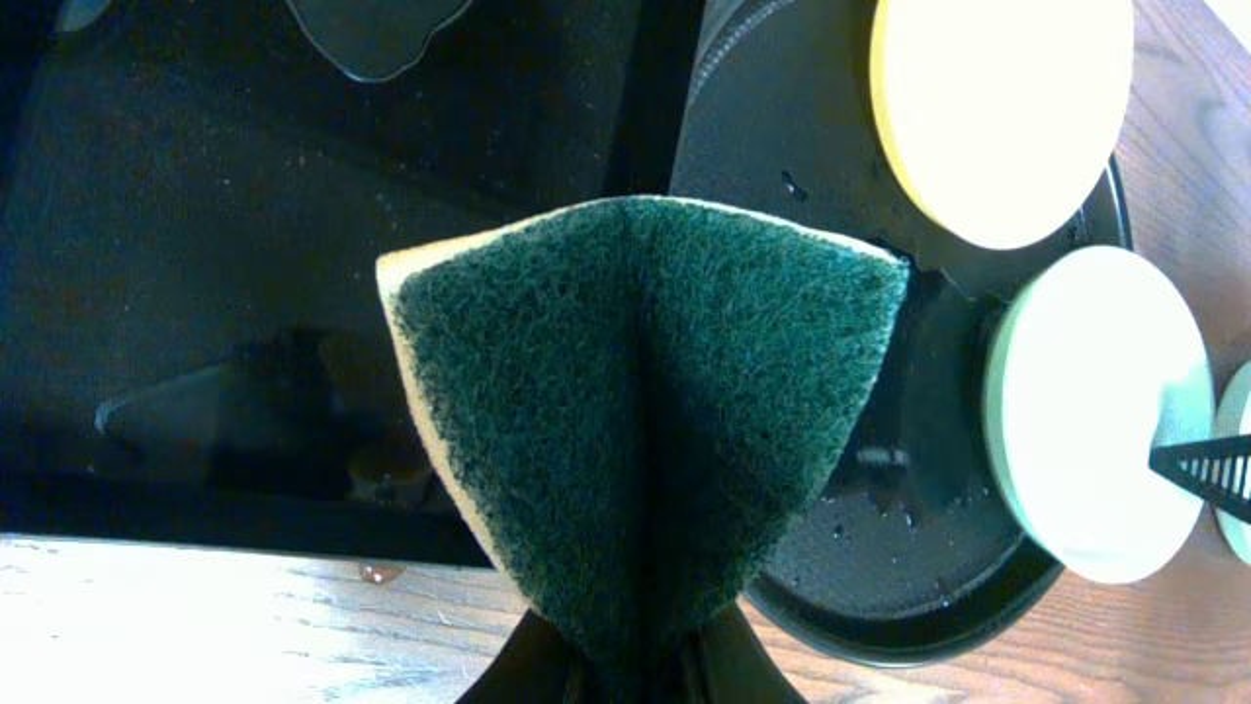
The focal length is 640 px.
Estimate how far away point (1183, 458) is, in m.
0.363
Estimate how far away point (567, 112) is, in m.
0.242
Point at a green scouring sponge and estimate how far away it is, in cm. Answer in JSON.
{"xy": [640, 335], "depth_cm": 8.0}
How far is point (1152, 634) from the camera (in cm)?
45.2
